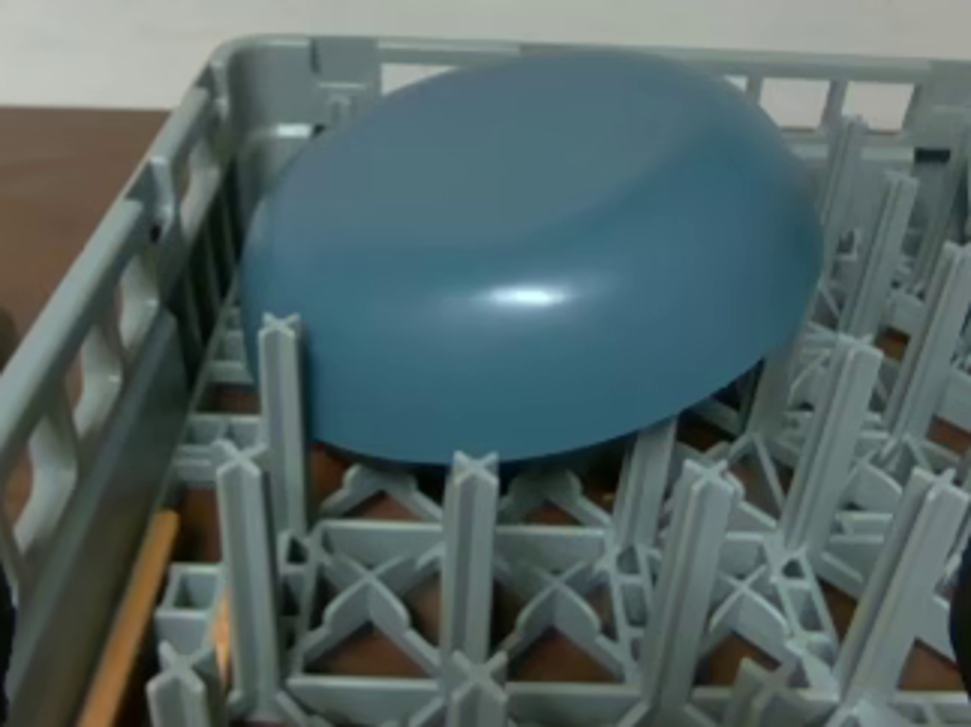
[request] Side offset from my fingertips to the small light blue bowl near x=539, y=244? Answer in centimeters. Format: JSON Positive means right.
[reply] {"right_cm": 2.0}
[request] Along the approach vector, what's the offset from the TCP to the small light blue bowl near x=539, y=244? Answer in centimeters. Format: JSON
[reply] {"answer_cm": 16.8}
